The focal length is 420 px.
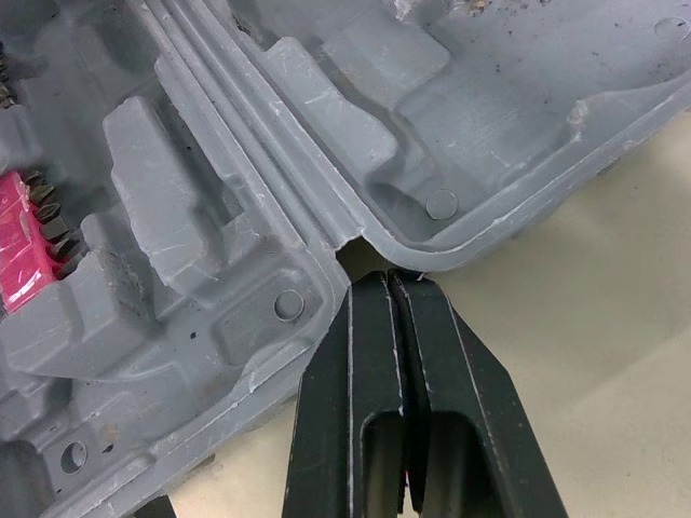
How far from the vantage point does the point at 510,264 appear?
0.103 meters

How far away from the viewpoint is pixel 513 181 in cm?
10.0

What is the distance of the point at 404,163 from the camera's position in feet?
0.348

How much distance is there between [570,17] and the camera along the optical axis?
0.109 metres

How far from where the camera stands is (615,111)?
0.292ft

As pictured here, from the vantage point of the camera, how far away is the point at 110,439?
11.2 cm

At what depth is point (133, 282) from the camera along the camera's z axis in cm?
12.1

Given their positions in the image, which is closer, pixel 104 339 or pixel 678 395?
pixel 678 395

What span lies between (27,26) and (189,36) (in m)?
0.091

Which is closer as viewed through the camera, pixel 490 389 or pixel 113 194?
pixel 490 389

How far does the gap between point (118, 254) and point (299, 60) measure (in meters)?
0.077

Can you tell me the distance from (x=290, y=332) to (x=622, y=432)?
77mm

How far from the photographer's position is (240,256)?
0.373ft

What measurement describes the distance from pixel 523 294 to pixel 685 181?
45 mm

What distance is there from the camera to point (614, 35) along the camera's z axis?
10.5cm

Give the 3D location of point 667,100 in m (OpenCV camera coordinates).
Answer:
(0.068, -0.033, 0.087)

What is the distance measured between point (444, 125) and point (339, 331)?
66mm

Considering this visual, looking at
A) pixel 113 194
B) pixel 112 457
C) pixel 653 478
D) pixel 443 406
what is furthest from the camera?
pixel 113 194

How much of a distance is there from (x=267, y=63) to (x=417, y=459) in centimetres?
10.9

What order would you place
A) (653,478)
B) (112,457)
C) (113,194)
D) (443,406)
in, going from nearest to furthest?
(443,406)
(653,478)
(112,457)
(113,194)

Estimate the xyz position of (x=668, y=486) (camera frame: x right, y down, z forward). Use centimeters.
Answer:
(6.7, 4.7, 8.5)

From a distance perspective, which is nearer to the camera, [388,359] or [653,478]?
[388,359]

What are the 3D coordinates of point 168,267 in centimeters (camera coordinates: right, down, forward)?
(-4.5, 0.3, 10.9)
